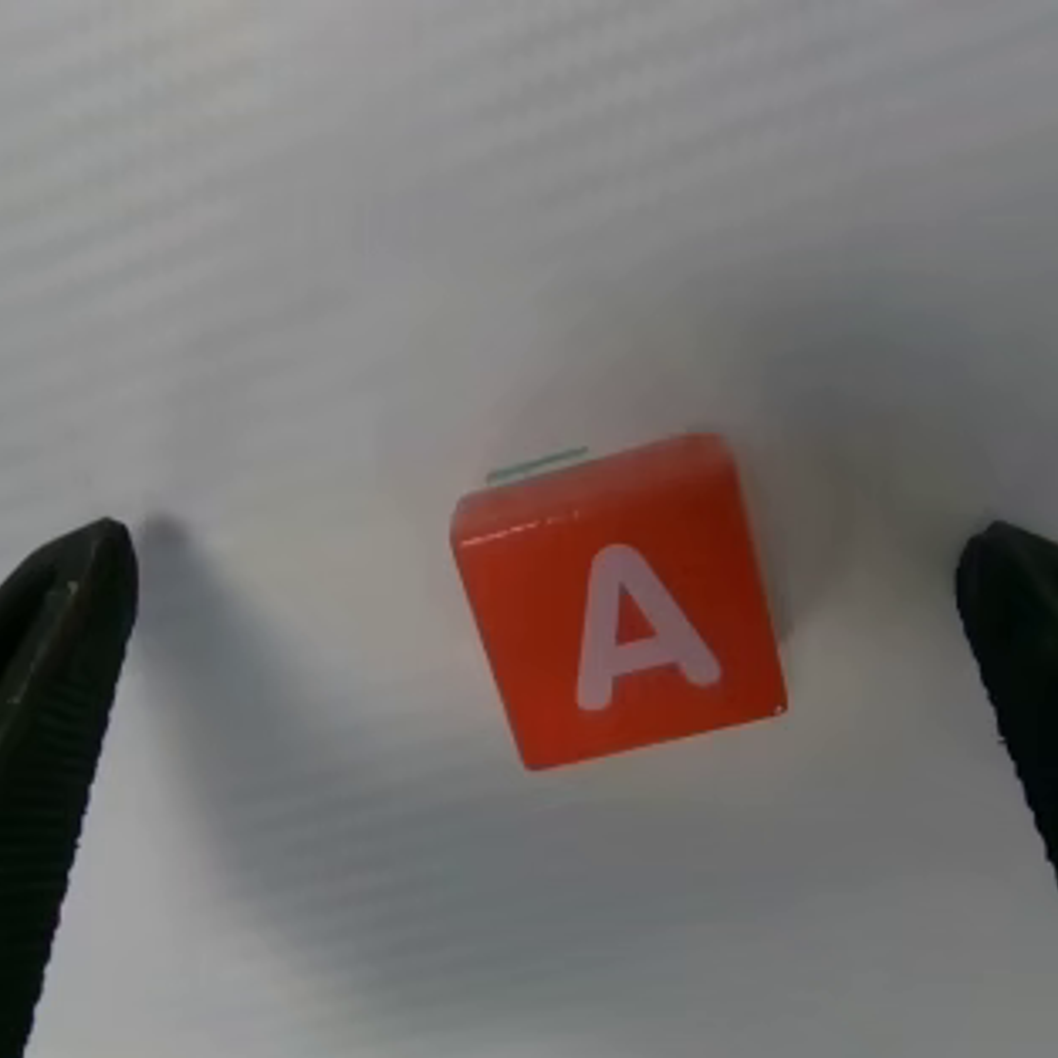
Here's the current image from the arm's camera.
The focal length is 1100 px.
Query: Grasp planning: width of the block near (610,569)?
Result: 2.9 cm.
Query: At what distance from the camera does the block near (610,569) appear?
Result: 11.2 cm.
